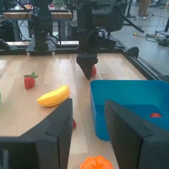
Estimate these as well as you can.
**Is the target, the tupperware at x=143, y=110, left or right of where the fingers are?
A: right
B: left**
A

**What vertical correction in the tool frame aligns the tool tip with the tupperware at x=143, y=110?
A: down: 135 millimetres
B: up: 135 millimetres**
A

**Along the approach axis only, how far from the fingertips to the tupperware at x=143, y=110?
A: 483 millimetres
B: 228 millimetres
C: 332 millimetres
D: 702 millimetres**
B

